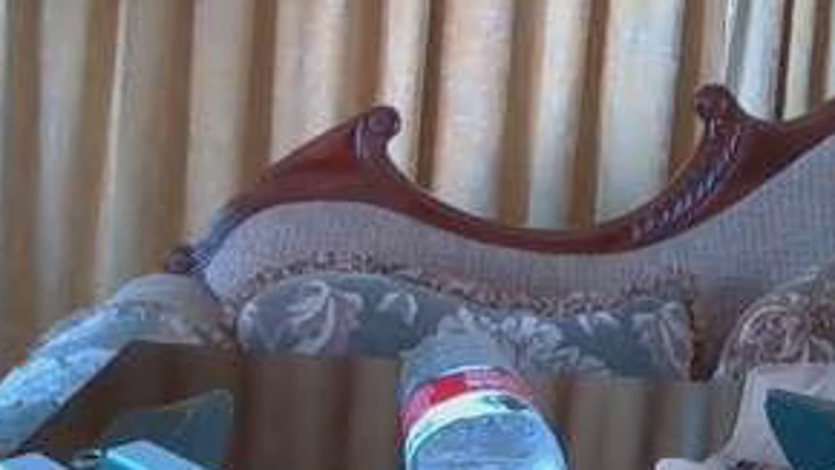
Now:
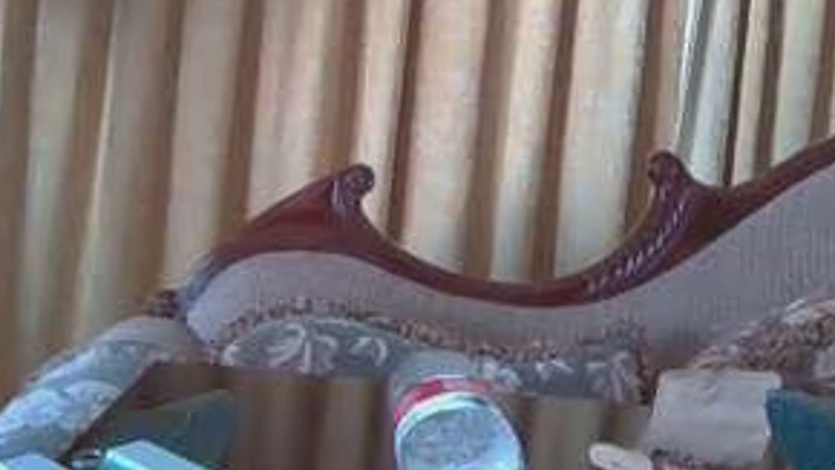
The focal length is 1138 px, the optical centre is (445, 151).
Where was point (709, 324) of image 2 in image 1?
[766, 270]
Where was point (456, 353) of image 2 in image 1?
[491, 309]
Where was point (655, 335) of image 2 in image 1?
[707, 284]
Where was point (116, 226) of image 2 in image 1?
[133, 177]
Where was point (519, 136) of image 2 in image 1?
[555, 72]
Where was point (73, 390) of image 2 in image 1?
[75, 359]
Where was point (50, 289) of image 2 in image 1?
[67, 245]
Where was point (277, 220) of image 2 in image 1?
[298, 168]
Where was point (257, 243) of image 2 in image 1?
[277, 193]
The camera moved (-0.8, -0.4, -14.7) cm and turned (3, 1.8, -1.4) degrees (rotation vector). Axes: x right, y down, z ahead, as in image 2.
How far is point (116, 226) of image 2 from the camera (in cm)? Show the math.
Match in image 1: (133, 177)
Lens distortion: small
Corrected for the turn = (133, 177) rotated by (-3, -1.8, 1.4) degrees = (92, 229)
Parallax in x = 92 - 116 = -24 px
Pixels from centre = 92 - 445 = -353 px
Depth = (focal length · move right - pixels from centre · move ahead) / parallax = (1138 · (-0.8) - (-353) · (-14.7)) / (-24) = (-910.4 - 5189.1) / (-24) = -6099.5 / (-24) = 254.1 cm
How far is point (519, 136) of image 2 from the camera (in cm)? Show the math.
Match in image 1: (555, 72)
Lens distortion: small
Corrected for the turn = (555, 72) rotated by (-3, -1.8, 1.4) degrees = (520, 134)
Parallax in y = 134 - 136 = -2 px, too small to triangulate
Estimated depth ≈ 257.2 cm
